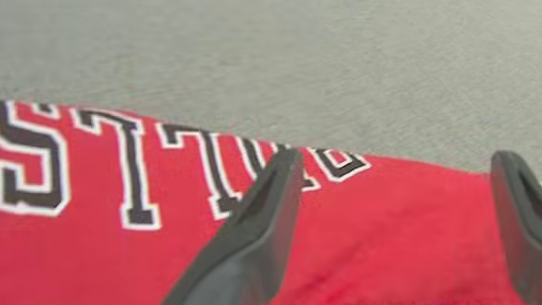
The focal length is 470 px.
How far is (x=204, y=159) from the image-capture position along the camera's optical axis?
214mm

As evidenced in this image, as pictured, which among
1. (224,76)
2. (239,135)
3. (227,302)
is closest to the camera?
(227,302)

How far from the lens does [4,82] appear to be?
0.874ft

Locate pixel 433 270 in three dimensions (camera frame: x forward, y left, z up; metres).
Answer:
(0.190, -0.068, -0.051)

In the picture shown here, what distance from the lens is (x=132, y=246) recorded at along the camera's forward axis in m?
0.175

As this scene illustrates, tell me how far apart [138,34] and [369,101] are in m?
0.150

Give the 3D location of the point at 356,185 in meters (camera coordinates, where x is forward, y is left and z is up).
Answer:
(0.209, -0.038, -0.015)

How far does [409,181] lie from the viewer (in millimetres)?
210

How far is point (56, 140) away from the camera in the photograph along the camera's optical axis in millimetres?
192

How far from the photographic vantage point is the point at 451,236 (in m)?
0.199

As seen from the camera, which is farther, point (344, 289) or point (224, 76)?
point (224, 76)

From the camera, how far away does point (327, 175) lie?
8.49 inches

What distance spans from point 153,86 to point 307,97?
0.087 m

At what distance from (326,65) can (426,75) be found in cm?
7.9

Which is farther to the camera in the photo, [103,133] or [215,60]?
[215,60]

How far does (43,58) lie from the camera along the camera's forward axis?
28.5 centimetres

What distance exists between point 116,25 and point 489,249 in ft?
0.844

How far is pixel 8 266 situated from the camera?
0.163 metres

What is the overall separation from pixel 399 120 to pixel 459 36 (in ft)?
0.489

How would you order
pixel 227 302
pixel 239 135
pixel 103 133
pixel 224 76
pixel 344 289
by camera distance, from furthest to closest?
pixel 224 76
pixel 239 135
pixel 103 133
pixel 344 289
pixel 227 302

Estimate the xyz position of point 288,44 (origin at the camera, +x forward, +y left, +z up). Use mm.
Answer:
(330, -12, 75)

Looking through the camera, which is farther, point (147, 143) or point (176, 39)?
point (176, 39)

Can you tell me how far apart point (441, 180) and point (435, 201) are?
0.044 feet
